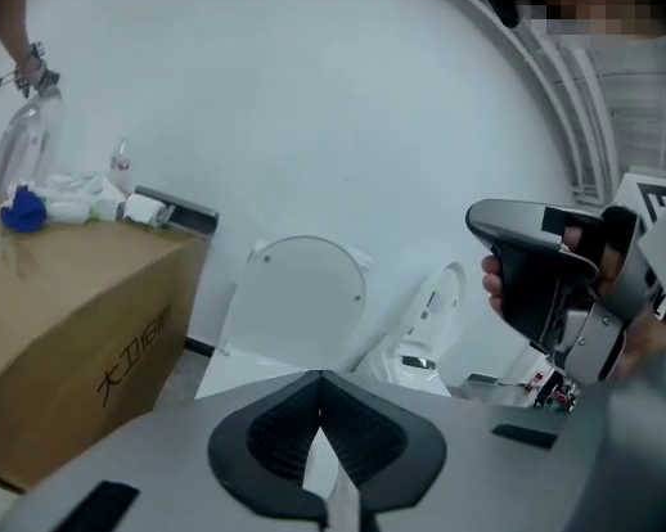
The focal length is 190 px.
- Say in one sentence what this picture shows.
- A wrist or gripper camera looks past black-edged jaws at a white toilet with its lid up against a pale wall, with a cluttered cardboard box on the left and a hand holding a grey and black device on the right.
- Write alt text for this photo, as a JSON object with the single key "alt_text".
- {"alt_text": "Gripper's-eye view of a white toilet with a raised lid, beside a cardboard box topped with assorted items, while a hand on the right holds a grey and black device."}
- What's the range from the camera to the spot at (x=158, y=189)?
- 56.6 centimetres
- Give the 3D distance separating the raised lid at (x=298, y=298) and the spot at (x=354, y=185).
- 50.1 centimetres
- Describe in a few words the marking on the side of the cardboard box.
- Dark handwritten Chinese characters
